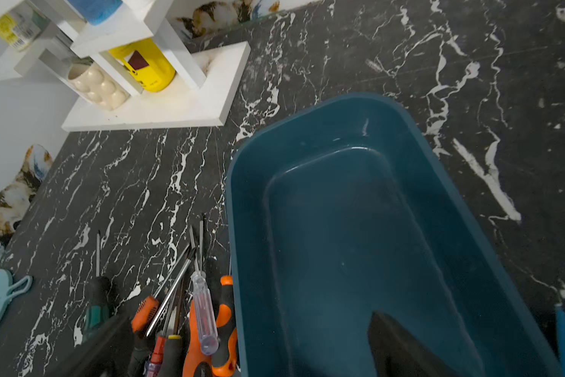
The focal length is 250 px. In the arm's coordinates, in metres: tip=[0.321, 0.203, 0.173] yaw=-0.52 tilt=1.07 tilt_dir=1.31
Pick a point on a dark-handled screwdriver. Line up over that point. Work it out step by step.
Dark-handled screwdriver: at (225, 357)
Where the gripper would land: (331, 342)
Offset right in the image ≈ -0.097 m
Offset up in the image ≈ -0.010 m
Image right, in the arm's axes = (cos(yaw), sin(yaw)) = (cos(-0.52), sin(-0.52)) = (0.868, -0.497)
Image up, in the arm's axes = (-sin(yaw), cos(yaw)) = (0.497, 0.868)
Move = offset right × image right + offset up × image up = -0.097 × (0.868, -0.497) + (-0.010) × (0.497, 0.868) = (-0.089, 0.040) m
Goal = tip + move = (0.321, 0.203) + (-0.089, 0.040) = (0.232, 0.243) m
Distance to move = √((-0.089)² + 0.040²) = 0.098 m
Lined up before the move (within 0.02 m)? 0.098 ≥ 0.02, so no
